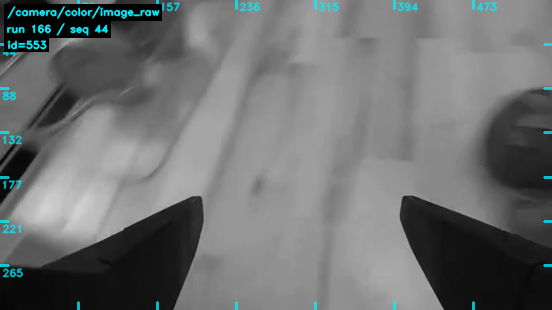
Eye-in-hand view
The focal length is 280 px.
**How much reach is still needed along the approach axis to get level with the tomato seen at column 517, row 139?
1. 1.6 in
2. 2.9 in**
2

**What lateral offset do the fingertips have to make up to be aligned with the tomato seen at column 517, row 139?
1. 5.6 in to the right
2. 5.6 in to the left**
1

